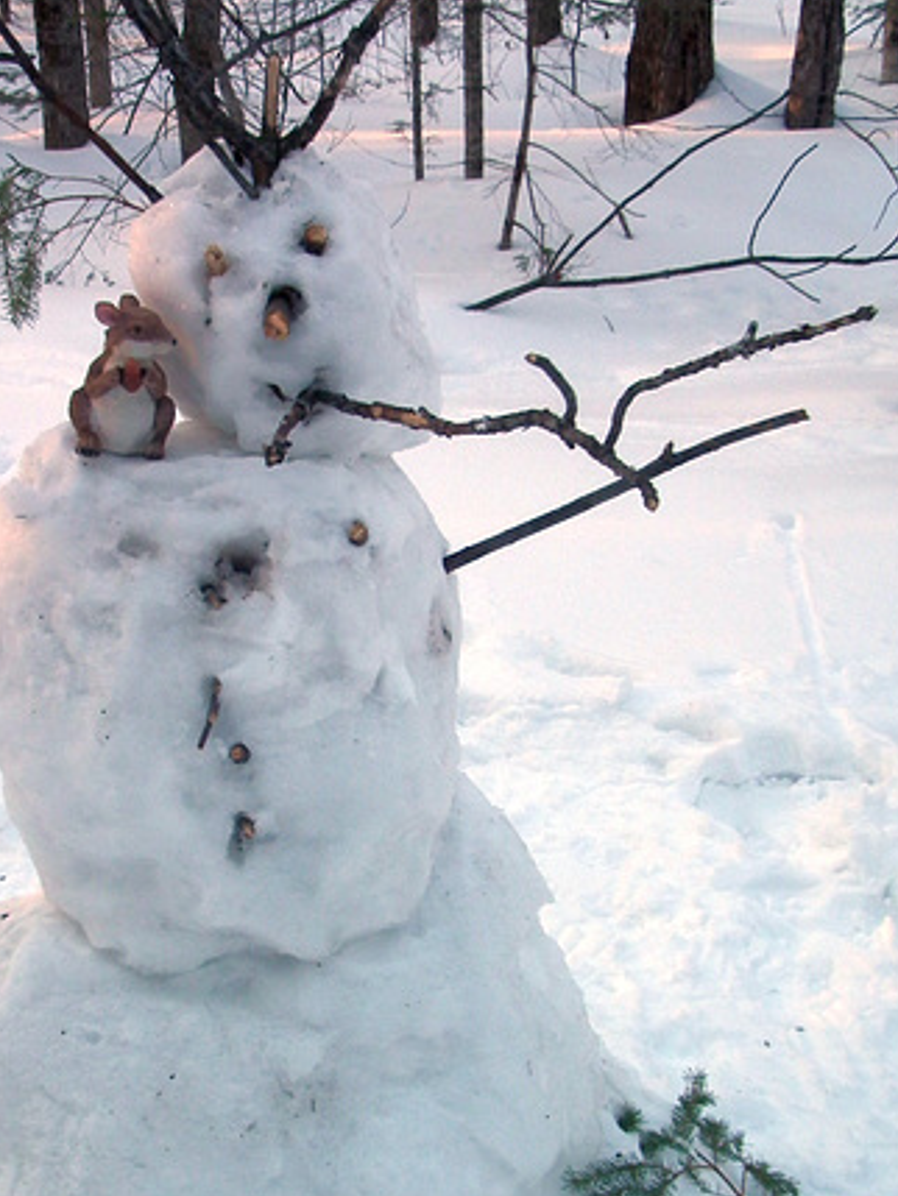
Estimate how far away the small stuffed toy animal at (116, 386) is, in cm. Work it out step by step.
Edge pixels: (127, 293), (120, 456)
Real size ~ 22.0 cm
Size in the image = sqrt((127 - 120)**2 + (456 - 293)**2) = 163 px
Focal length ~ 1350 px
Depth = focal length * real size / size in the image = 1350 * 22.0 / 163 = 182.2 cm
